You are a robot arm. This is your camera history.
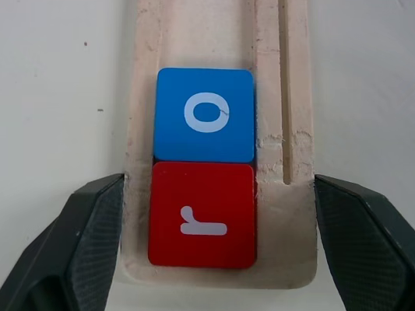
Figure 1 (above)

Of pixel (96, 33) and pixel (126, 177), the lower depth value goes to pixel (126, 177).
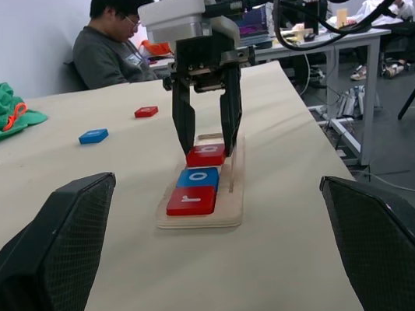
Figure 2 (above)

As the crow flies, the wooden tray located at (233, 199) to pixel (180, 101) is 92 millimeters.
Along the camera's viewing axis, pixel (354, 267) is 81 millimeters out.
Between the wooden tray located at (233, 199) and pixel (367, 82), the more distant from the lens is pixel (367, 82).
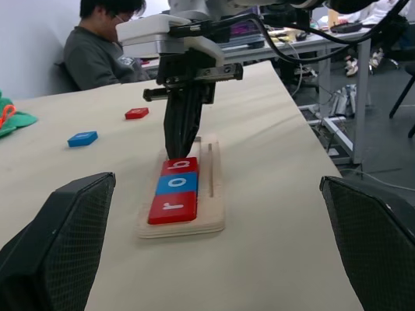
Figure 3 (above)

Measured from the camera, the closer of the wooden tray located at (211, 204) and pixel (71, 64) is the wooden tray located at (211, 204).
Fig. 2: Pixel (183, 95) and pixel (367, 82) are 1295 millimeters apart.
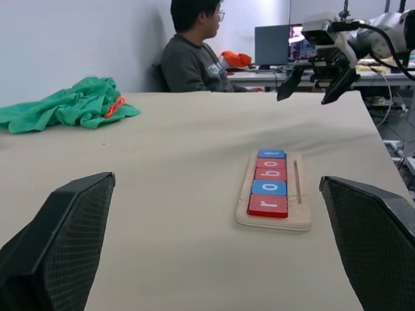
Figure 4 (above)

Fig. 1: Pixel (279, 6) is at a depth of 116 millimeters.
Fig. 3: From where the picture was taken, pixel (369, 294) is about 74 millimeters away.
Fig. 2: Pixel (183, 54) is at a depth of 227 millimeters.
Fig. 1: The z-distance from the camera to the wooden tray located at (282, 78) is 109 millimeters.
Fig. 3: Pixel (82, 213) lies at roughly 71 millimeters from the camera.
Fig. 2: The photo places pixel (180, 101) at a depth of 248 millimeters.
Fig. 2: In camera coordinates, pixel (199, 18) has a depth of 189 millimeters.
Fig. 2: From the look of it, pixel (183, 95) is 254 millimeters from the camera.
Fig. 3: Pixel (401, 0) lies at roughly 321 millimeters from the camera.
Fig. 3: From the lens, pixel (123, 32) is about 226 millimeters away.
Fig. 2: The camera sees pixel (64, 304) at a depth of 62 millimeters.
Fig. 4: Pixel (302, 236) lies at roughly 215 millimeters from the camera.
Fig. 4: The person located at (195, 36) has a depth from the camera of 1088 millimeters.
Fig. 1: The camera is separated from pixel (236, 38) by 115 millimeters.
